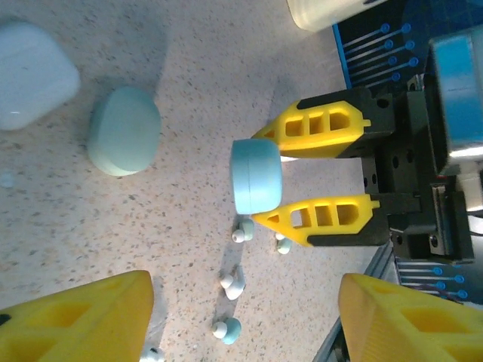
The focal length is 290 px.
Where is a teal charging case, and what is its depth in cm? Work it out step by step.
Pixel: (256, 177)
Endpoints: (253, 139), (259, 212)
Span in pixels = √((259 − 253)² + (212 − 139)²) = 73 px
True span ≈ 3.7 cm
Depth = focal length × true span / span in pixels = 290 × 3.7 / 73 = 14.7 cm
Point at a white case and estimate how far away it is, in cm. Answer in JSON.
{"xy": [34, 74], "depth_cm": 15.4}
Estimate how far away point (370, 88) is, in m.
0.69
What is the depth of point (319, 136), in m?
0.16
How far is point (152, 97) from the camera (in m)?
0.24
